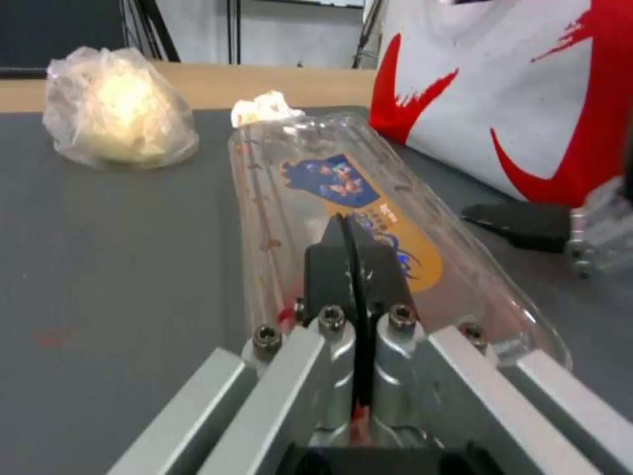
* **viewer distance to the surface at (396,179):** 29.2 cm
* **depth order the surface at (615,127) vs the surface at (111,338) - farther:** the surface at (615,127)
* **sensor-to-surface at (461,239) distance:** 22.2 cm
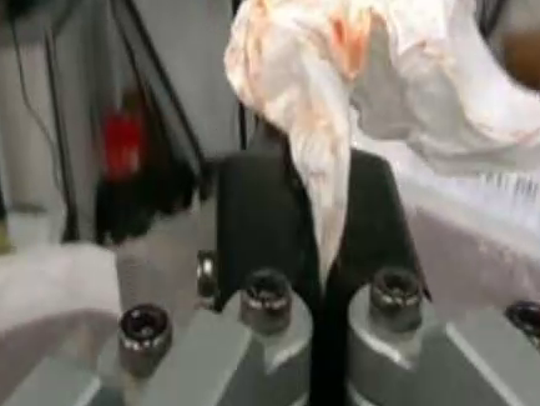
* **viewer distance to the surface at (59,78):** 181.4 cm
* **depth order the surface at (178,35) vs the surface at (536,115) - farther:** the surface at (178,35)
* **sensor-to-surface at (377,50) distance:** 12.1 cm
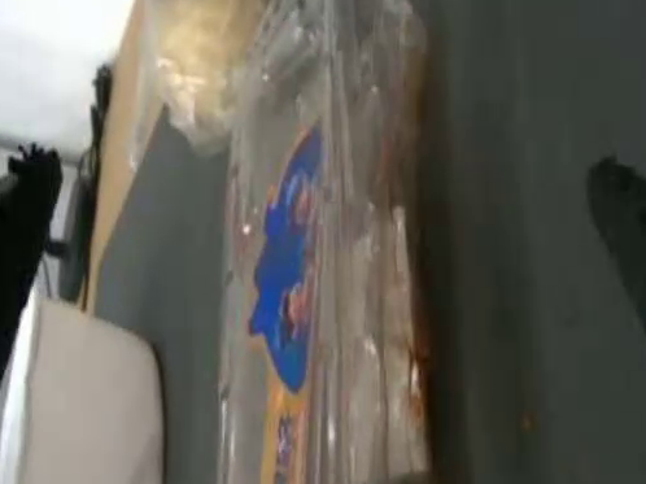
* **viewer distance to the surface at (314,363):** 18.6 cm
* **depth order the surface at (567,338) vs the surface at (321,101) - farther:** the surface at (321,101)
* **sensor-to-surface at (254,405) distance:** 21.8 cm
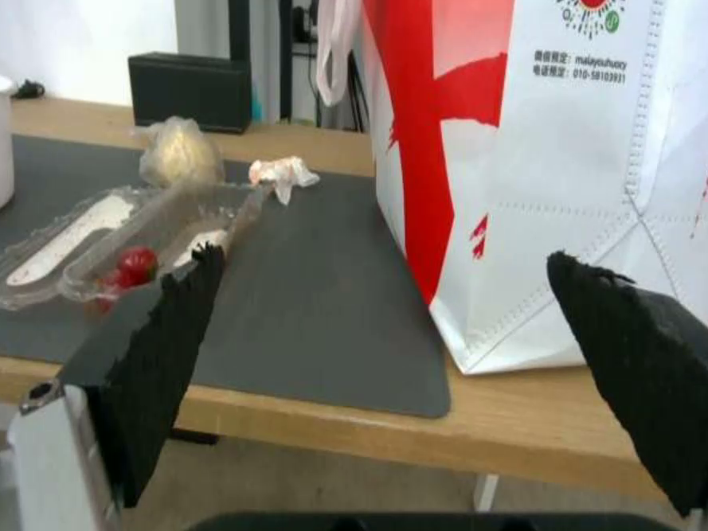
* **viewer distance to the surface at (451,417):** 25.4 cm
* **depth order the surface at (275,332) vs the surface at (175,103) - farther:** the surface at (175,103)
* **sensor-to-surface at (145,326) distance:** 8.9 cm
